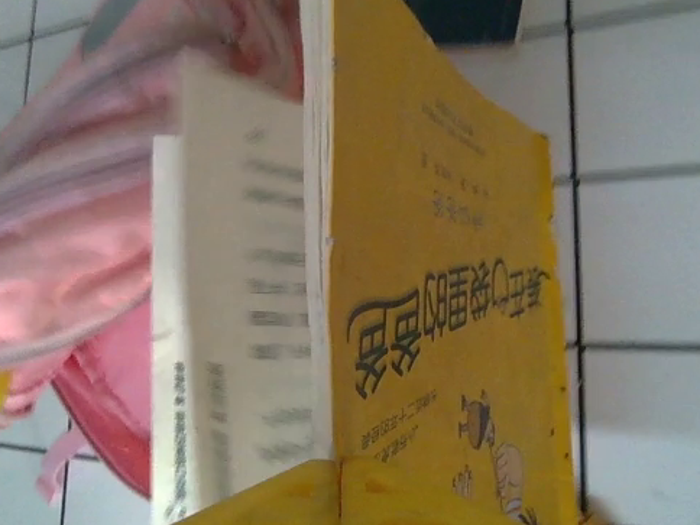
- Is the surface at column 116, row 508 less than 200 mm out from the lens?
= Nope
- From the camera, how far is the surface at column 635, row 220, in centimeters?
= 33.7
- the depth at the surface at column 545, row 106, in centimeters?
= 36.7
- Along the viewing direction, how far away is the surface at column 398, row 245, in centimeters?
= 12.8
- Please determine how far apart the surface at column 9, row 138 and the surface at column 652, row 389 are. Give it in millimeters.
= 349
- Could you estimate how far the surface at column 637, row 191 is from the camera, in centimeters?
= 33.9
